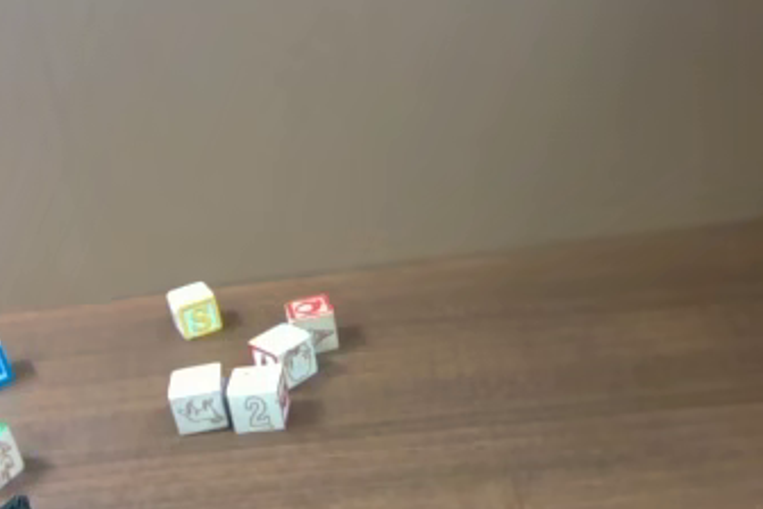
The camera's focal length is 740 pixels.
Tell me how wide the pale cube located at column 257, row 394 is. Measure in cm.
3.5 centimetres.
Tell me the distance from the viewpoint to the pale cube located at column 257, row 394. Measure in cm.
43.2 centimetres.
